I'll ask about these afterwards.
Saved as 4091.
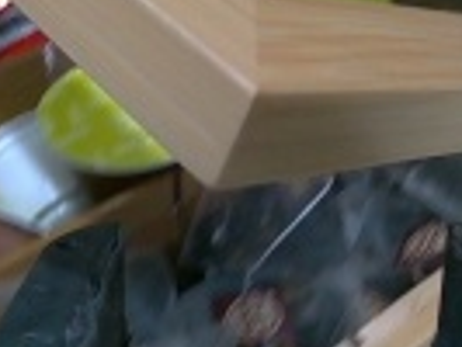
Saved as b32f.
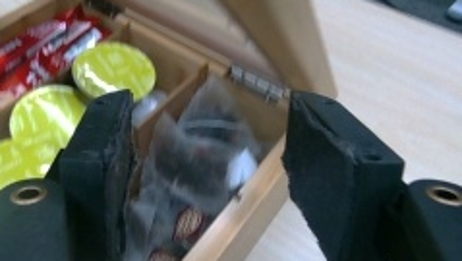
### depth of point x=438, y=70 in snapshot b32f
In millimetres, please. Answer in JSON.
{"estimate_mm": 415}

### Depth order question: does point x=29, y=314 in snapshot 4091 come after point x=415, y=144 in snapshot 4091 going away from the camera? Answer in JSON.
{"estimate": false}

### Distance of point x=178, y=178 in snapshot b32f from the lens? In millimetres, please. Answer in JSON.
{"estimate_mm": 228}

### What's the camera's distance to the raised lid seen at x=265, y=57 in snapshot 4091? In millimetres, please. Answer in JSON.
{"estimate_mm": 83}

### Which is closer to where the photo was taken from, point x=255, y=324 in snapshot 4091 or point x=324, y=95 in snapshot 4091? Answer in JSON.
{"estimate": "point x=324, y=95 in snapshot 4091"}

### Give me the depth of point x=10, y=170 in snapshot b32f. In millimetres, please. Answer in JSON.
{"estimate_mm": 198}

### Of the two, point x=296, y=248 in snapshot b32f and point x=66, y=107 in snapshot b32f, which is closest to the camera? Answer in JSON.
{"estimate": "point x=66, y=107 in snapshot b32f"}

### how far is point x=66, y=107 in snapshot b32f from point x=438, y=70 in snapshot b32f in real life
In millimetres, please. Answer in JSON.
{"estimate_mm": 340}

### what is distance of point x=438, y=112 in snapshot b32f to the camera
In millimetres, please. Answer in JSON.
{"estimate_mm": 378}

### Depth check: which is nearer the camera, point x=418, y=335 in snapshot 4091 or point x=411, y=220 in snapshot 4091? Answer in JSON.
{"estimate": "point x=418, y=335 in snapshot 4091"}

